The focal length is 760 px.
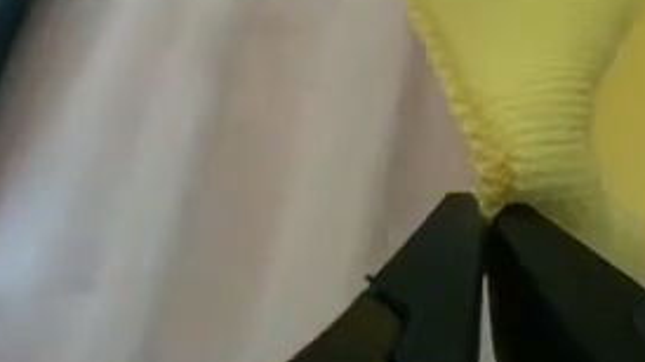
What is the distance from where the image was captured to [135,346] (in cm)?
36.8

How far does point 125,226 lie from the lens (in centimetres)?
39.0

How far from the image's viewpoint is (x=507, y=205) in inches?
3.93

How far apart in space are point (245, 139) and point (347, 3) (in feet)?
0.283

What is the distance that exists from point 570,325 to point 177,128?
346mm

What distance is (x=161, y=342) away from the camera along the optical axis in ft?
1.194

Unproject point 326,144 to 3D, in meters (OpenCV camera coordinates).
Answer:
(0.003, -0.018, 0.365)

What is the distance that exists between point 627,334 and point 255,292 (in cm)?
29.7

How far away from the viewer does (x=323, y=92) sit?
374 mm

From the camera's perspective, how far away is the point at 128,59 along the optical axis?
1.387 feet

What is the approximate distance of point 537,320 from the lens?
0.076m

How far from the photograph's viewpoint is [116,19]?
1.427 feet

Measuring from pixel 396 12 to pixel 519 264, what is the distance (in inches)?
12.07

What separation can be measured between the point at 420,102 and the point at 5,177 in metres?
0.225

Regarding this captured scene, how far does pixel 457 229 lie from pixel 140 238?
12.27 inches

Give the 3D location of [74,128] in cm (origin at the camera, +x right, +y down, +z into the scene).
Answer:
(-13.0, -2.9, 42.0)

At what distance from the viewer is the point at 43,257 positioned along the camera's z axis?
40.0 centimetres

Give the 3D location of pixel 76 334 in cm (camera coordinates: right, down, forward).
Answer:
(-11.3, 7.0, 38.0)
